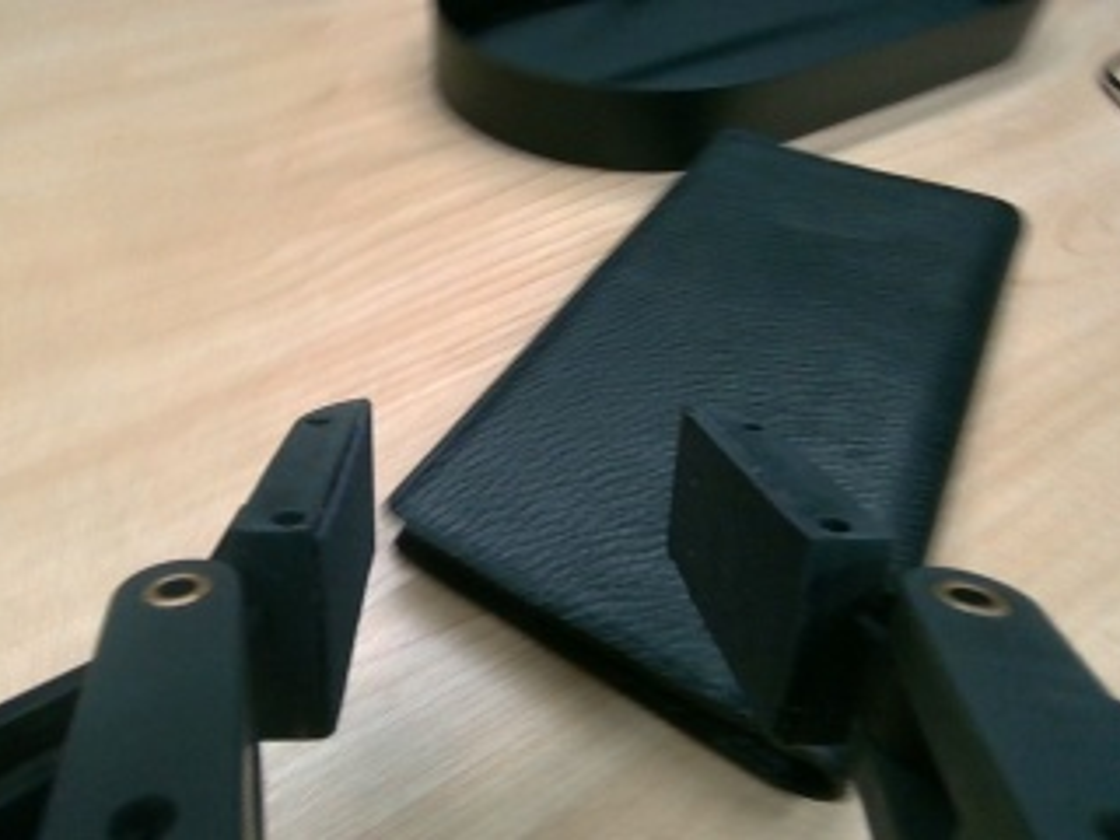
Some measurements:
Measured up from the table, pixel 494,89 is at 1.9 centimetres.
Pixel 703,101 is 2.6 centimetres above the table.
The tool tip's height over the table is 5.3 centimetres.
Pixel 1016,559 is 0.0 centimetres above the table.
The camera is 14.3 centimetres above the table.
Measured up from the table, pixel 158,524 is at 0.0 centimetres.
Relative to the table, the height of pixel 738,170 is 1.5 centimetres.
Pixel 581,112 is 2.0 centimetres above the table.
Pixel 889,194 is 1.6 centimetres above the table.
